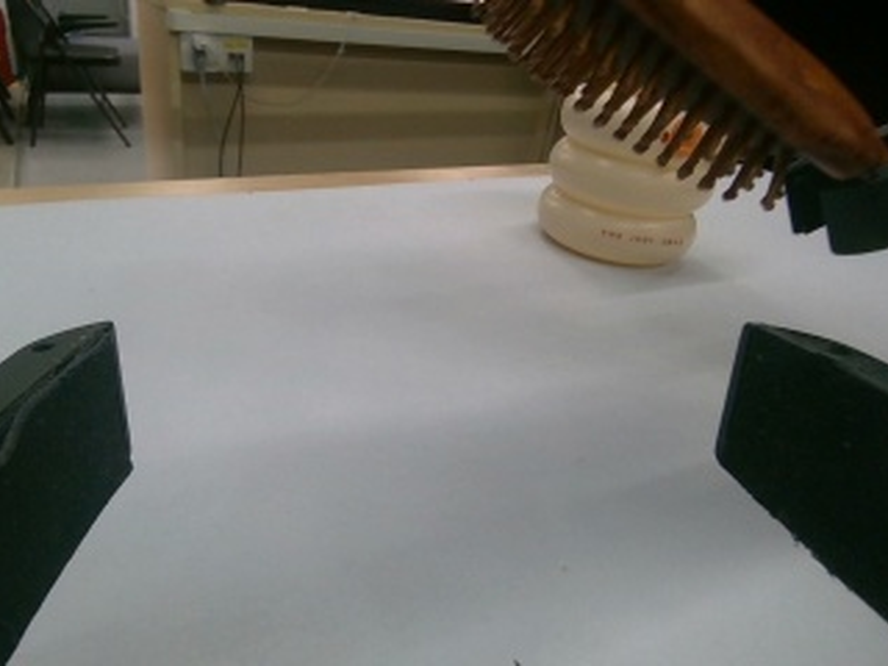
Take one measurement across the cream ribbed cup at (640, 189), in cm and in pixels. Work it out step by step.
True span ≈ 9.6 cm
Endpoints: (550, 168), (704, 204)
Span in the image = √((704 - 550)² + (204 - 168)²) = 158 px
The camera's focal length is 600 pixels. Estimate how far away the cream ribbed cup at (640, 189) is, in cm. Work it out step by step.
Distance = focal length · true span / span in the image = 600 · 9.6 / 158 = 36.5 cm
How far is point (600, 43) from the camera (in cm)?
15.2
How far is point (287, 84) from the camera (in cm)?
155.3
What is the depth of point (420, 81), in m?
1.691
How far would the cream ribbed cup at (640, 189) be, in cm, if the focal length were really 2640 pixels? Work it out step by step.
Distance = focal length · true span / span in the image = 2640 · 9.6 / 158 = 160.4 cm
